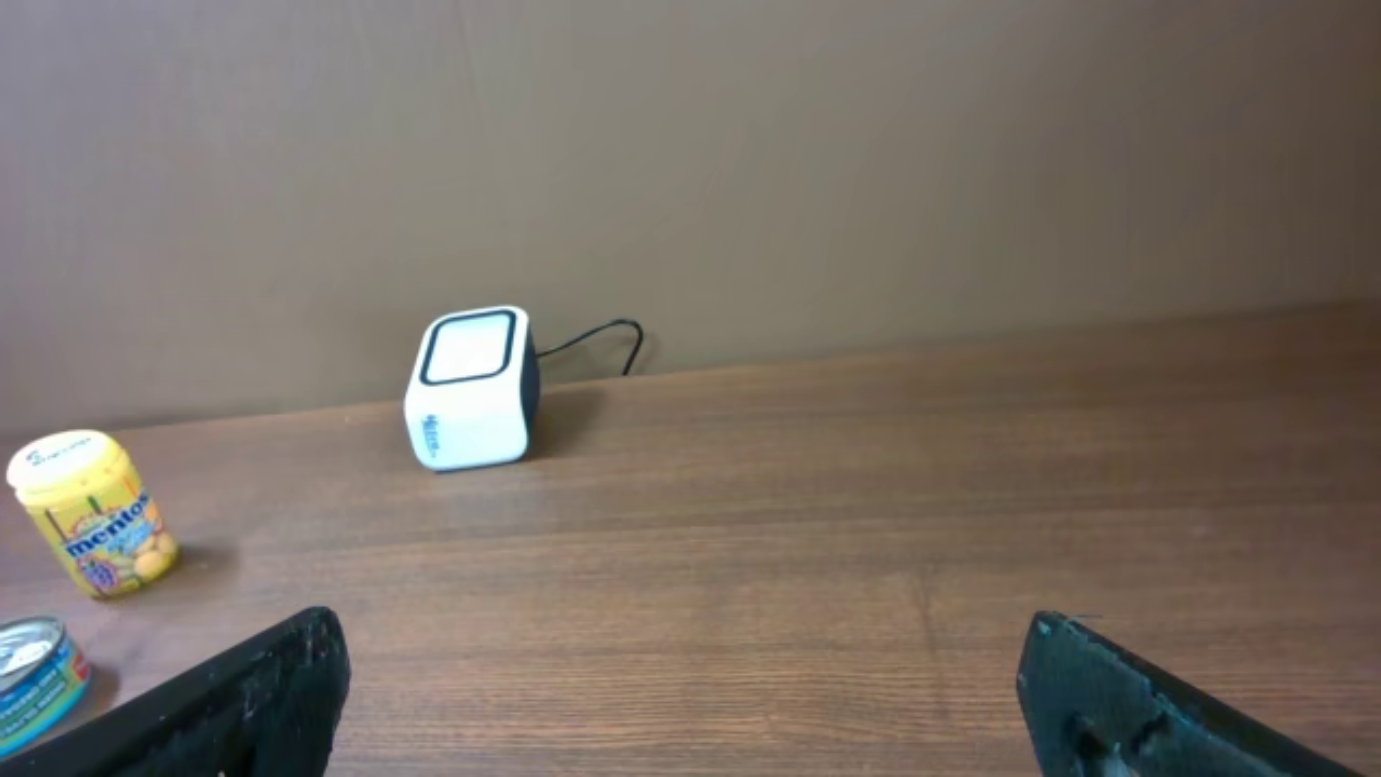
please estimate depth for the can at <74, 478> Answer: 0.419 m
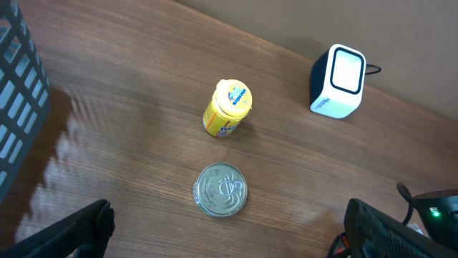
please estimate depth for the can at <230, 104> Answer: 0.311 m
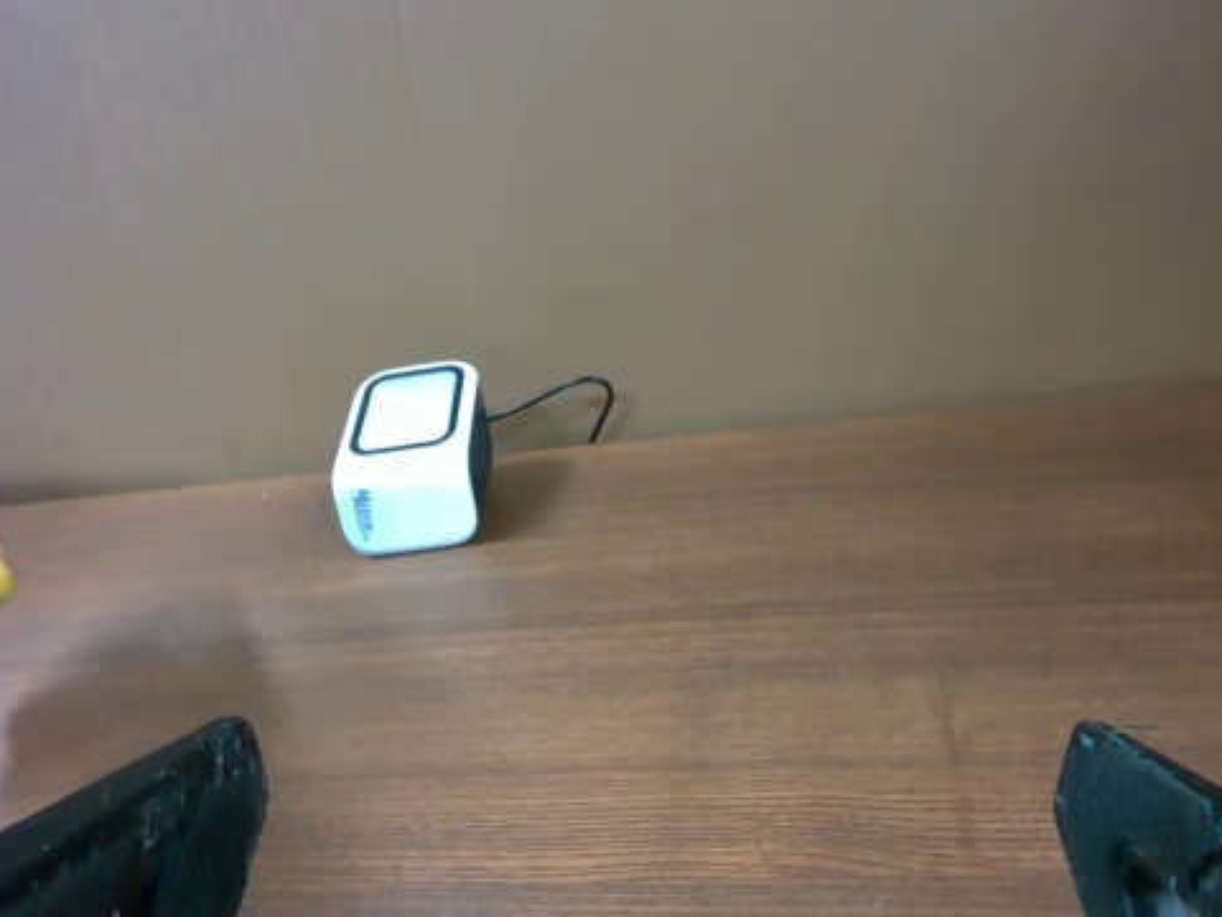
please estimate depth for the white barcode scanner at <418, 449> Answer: 0.521 m
